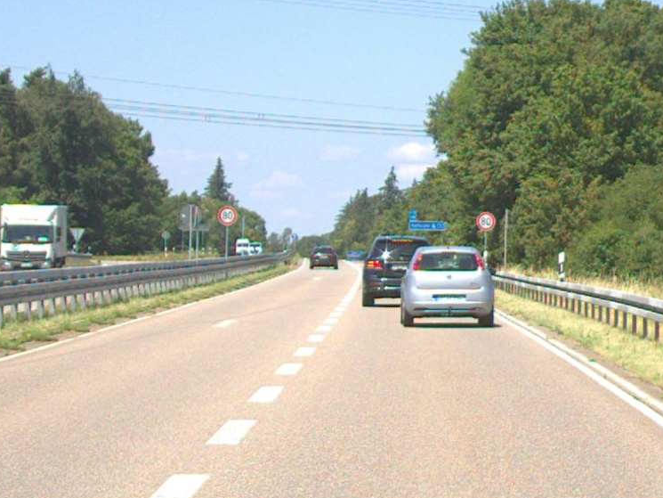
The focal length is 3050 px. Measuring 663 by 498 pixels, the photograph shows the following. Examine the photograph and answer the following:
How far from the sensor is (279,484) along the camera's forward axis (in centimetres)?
1905

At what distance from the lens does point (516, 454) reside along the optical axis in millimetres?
21641

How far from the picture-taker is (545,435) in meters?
23.7

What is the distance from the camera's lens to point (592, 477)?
63.5ft

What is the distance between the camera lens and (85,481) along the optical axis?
1896cm

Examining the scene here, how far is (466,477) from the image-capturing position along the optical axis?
19269mm

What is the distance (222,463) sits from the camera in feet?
67.8

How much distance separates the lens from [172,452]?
2172 cm

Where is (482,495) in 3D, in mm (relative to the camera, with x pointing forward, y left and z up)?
(18290, -909, -1471)

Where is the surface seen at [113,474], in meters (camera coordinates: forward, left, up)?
(19.77, 1.41, -1.44)

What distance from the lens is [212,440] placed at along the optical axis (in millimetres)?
22777
